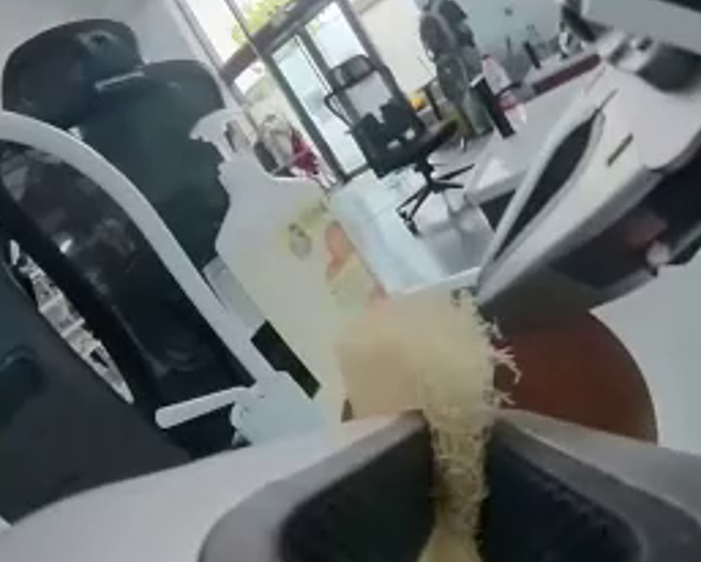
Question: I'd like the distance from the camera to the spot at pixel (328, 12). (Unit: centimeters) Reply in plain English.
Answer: The depth is 469.5 cm.

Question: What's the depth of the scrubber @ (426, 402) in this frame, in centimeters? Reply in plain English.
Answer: The scrubber @ (426, 402) sits about 9.9 cm away.

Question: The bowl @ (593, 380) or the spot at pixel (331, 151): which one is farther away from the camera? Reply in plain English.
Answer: It's the spot at pixel (331, 151).

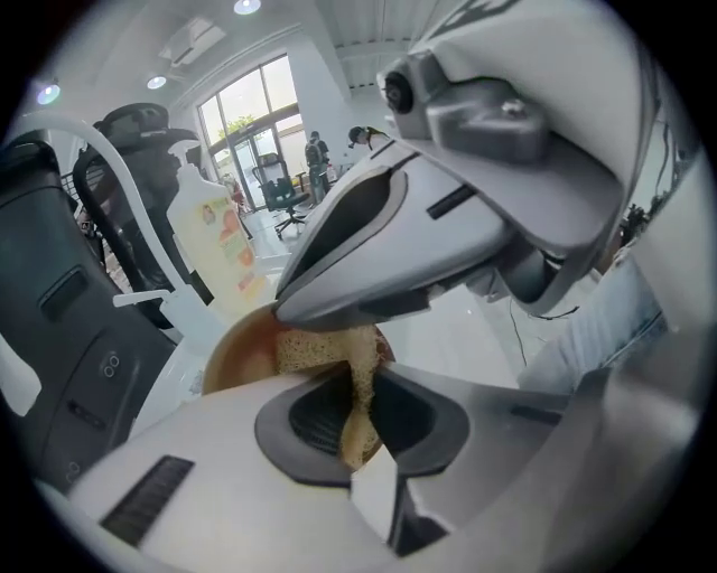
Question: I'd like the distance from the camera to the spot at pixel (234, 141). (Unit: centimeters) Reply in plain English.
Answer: The depth is 339.6 cm.

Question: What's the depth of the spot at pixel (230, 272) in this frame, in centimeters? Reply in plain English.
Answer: The spot at pixel (230, 272) sits about 23.8 cm away.

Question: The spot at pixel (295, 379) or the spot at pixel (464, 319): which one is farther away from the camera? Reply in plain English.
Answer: It's the spot at pixel (464, 319).

